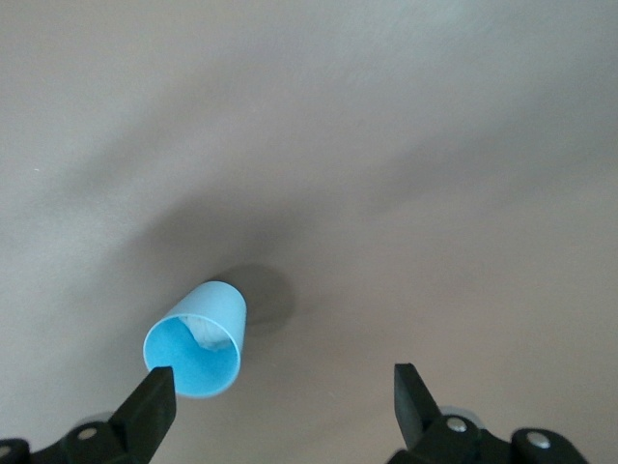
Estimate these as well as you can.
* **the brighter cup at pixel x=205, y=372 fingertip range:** 0.171 m
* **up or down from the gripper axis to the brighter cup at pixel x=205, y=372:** down
